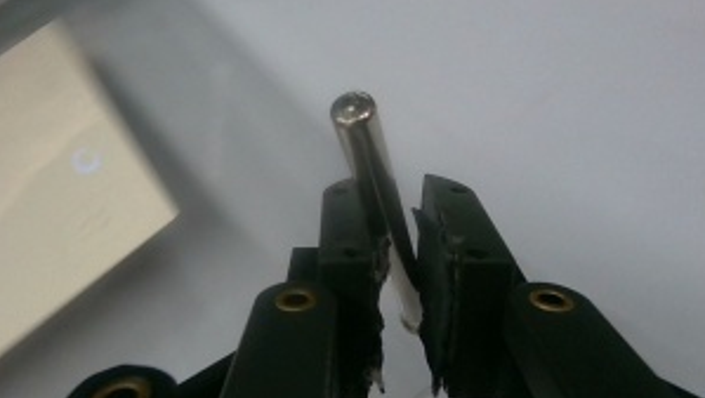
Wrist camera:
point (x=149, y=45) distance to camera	281 millimetres
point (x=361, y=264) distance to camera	76 millimetres
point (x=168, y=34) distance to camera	285 millimetres
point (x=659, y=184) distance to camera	174 millimetres
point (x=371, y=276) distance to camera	77 millimetres
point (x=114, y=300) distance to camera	188 millimetres
